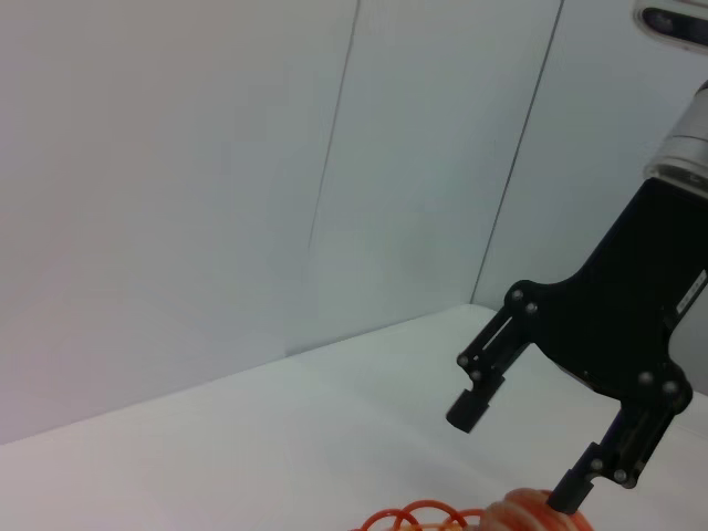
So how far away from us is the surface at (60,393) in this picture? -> 0.43 m
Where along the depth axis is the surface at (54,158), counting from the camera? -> 0.37 m
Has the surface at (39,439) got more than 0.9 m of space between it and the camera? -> no
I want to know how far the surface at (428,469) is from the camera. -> 0.49 m
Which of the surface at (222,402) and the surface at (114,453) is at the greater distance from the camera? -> the surface at (222,402)
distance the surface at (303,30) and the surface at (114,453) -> 0.31 m
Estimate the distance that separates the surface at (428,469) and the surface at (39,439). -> 0.26 m
